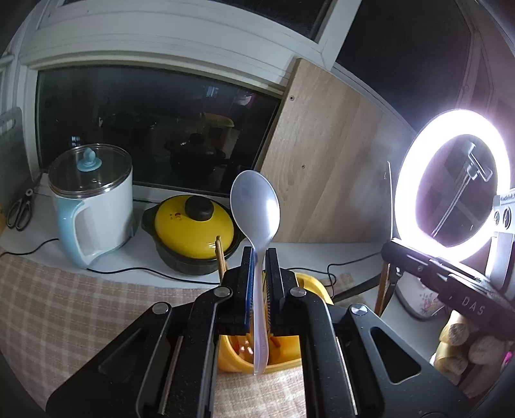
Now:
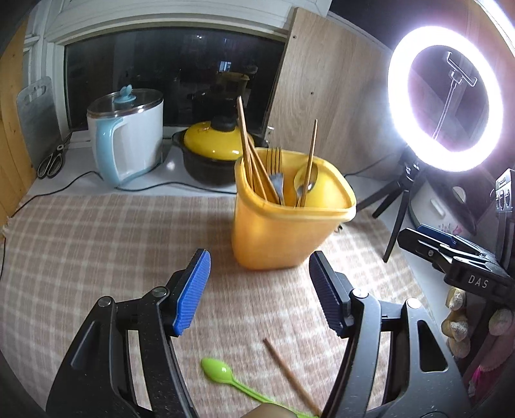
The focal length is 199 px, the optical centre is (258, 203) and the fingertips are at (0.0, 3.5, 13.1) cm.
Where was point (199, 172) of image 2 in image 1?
[172, 263]
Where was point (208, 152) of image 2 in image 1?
[180, 246]
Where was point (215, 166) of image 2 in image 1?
[188, 263]
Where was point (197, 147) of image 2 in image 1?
[168, 238]
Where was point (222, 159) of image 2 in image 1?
[194, 257]
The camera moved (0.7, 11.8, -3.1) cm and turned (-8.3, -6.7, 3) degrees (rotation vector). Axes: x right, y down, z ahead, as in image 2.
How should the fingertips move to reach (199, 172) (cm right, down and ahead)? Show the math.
Match in image 1: (172, 263)
Lens distortion: too large to triangulate
Depth ≈ 35.8 cm
Right of the camera ≈ -11.0 cm
Down from the camera ≈ -5.7 cm
Offset = (right, down, depth) - fingertips = (-11.0, -5.7, 35.8) - (0.0, 3.5, 13.1) = (-11.0, -9.2, 22.7) cm
Is that point where the fingertips would close? no
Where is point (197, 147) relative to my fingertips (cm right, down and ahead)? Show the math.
Match in image 1: (168, 238)
Lens distortion: too large to triangulate
Depth ≈ 33.1 cm
Right of the camera ≈ -10.8 cm
Down from the camera ≈ -10.0 cm
Offset = (right, down, depth) - fingertips = (-10.8, -10.0, 33.1) - (0.0, 3.5, 13.1) = (-10.8, -13.5, 20.0) cm
Is that point where the fingertips would close? no
